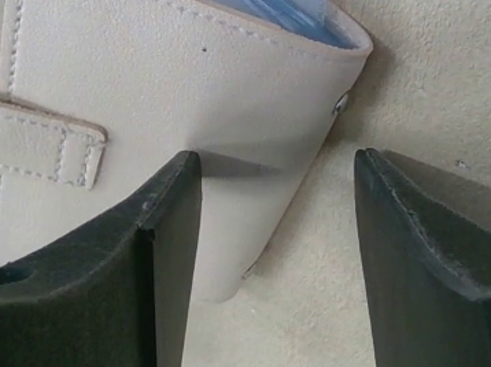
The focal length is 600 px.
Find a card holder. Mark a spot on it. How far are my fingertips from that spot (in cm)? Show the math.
Where the fingertips would meet: at (277, 161), depth ≈ 15.0 cm
Card holder: at (141, 73), depth ≈ 13.6 cm
Ahead = object depth - fingertip depth = 13.6 - 15.0 = -1.4 cm
Right of the fingertips ≈ -3.1 cm
Down from the fingertips ≈ -2.1 cm
Straight-line distance = sqrt(ahead^2 + right^2 + down^2) = sqrt((-1.4)^2 + (-3.1)^2 + (-2.1)^2) = 4.0 cm
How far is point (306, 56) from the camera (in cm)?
13.1
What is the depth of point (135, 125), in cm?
14.3
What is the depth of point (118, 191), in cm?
15.4
